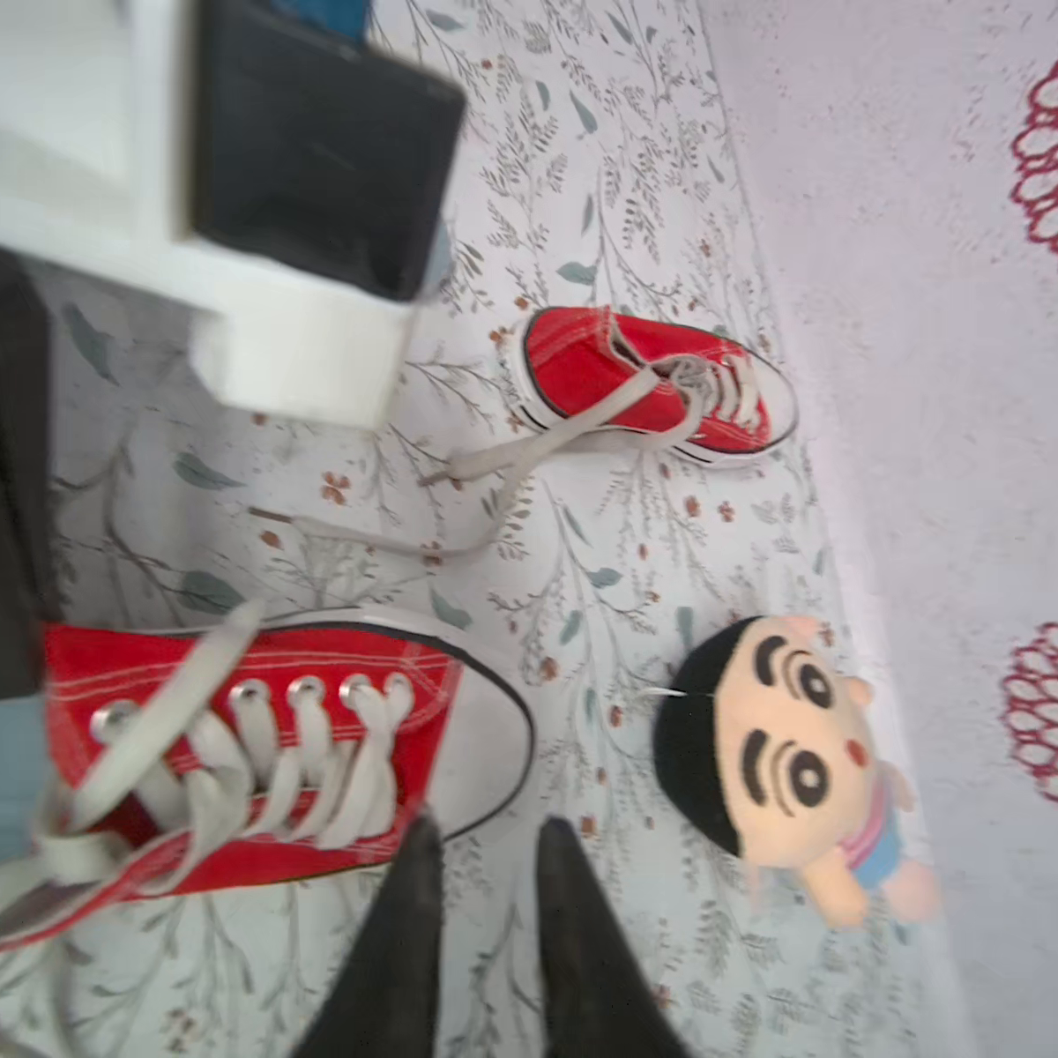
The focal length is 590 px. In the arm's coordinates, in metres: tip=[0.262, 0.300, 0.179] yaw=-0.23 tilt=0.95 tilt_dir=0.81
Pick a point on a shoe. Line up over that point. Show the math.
Shoe: at (234, 755)
Spot straight below the gripper: (303, 797)
Error right in the picture ~ -0.022 m
Error up in the picture ~ 0.010 m
Picture right, in the arm's axes = (cos(yaw), sin(yaw)) = (cos(-0.23), sin(-0.23)) = (0.974, -0.228)
Picture up, in the arm's axes = (-sin(yaw), cos(yaw)) = (0.228, 0.974)
Move = error right * picture right + error up * picture up = -0.022 * (0.974, -0.228) + 0.010 * (0.228, 0.974) = (-0.019, 0.015) m
Goal = tip + move = (0.262, 0.300) + (-0.019, 0.015) = (0.243, 0.315) m
Distance to move = sqrt((-0.019)**2 + 0.015**2) = 0.024 m
Lined up to begin with (within 0.02 m)? 0.024 >= 0.02, so no
